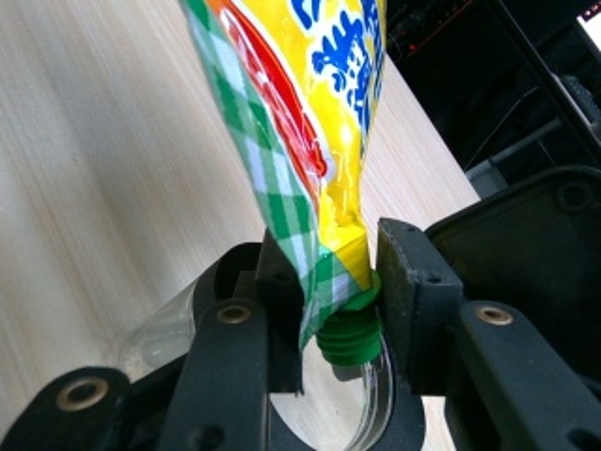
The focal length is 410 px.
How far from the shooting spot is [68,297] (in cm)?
16.2

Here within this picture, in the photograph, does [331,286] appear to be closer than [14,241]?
Yes

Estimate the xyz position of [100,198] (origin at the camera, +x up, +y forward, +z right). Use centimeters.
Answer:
(1.3, 19.1, -9.3)

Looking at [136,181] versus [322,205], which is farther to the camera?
[136,181]

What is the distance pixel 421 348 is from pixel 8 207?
0.546 feet

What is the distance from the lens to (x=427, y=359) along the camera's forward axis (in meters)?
0.079

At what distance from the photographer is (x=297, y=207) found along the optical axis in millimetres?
66

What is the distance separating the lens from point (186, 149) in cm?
24.2

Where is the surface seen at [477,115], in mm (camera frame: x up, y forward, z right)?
(509, 1873, 823)

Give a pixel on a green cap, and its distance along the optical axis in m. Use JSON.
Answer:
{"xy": [348, 337], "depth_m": 0.096}

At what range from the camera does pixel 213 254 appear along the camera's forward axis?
0.218m

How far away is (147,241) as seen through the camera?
196 millimetres

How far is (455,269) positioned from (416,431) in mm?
59

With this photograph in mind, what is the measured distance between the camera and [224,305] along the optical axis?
76 mm

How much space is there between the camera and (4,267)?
0.152 meters

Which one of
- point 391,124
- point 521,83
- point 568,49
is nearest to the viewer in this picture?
point 391,124

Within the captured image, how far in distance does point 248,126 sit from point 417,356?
0.054 m

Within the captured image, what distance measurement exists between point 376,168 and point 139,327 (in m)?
0.277
